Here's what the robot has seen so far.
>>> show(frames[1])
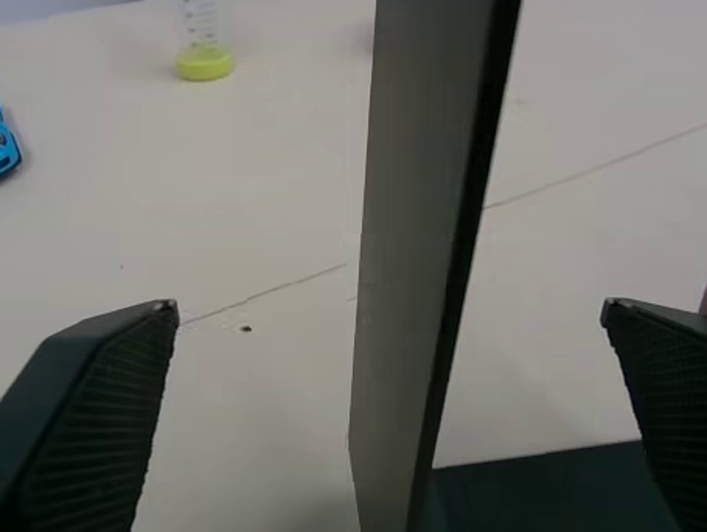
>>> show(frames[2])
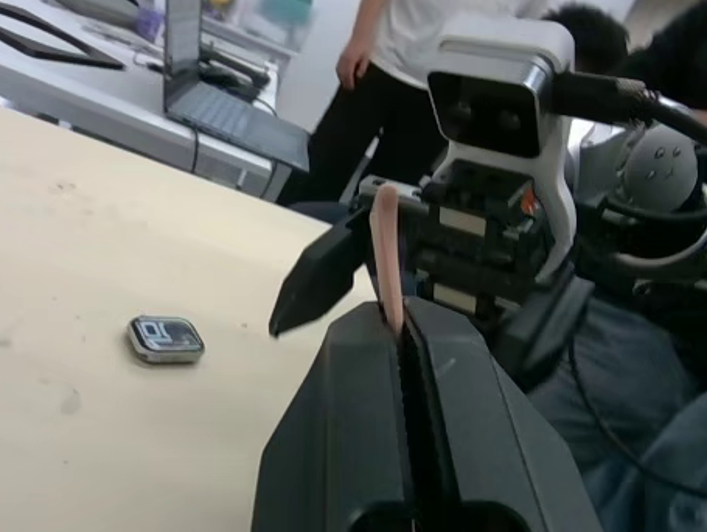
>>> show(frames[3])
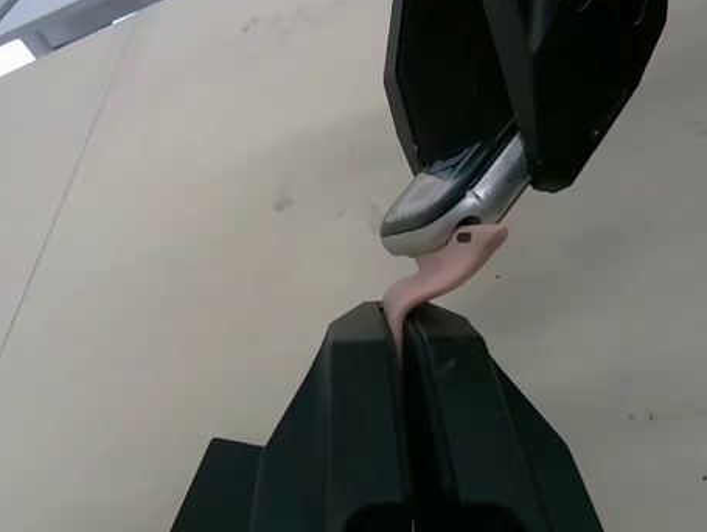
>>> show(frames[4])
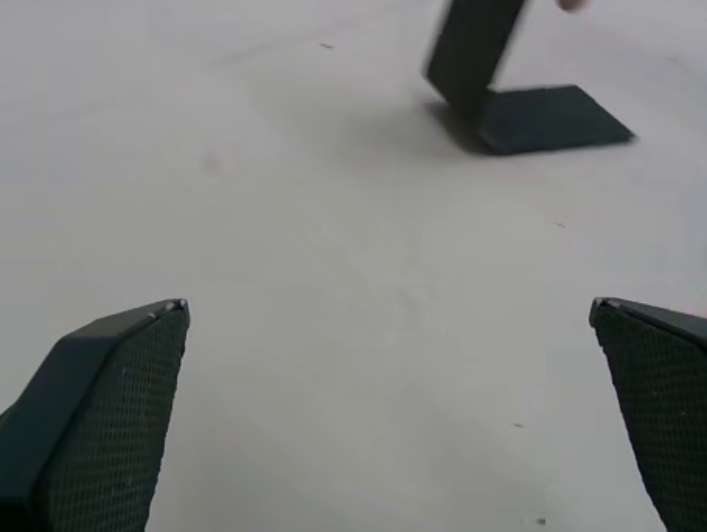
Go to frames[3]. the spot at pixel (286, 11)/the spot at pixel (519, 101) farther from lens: spot at pixel (286, 11)
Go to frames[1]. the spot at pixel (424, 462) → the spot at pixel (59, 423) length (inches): 1.6
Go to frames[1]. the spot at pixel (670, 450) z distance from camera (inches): 3.3
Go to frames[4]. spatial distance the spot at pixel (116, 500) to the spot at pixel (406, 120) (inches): 10.4
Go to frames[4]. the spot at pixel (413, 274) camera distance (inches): 9.3
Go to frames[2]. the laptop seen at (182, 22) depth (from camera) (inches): 36.9
